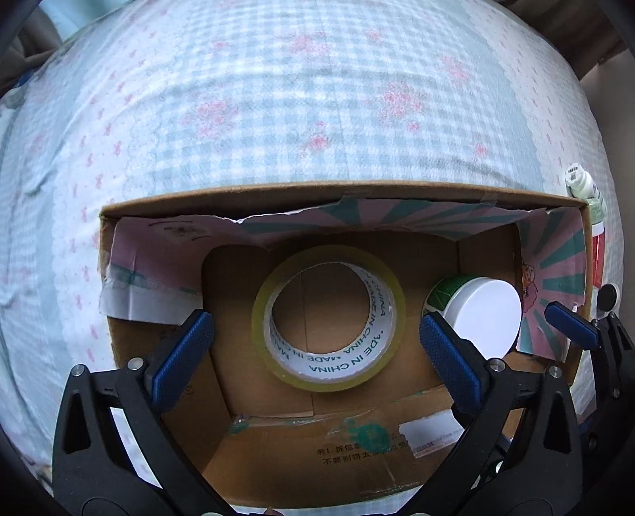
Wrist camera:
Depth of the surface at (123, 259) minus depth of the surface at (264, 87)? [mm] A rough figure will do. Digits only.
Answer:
-93
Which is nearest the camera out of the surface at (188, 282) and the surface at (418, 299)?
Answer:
surface at (188, 282)
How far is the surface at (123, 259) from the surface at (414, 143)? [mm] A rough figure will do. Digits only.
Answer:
217
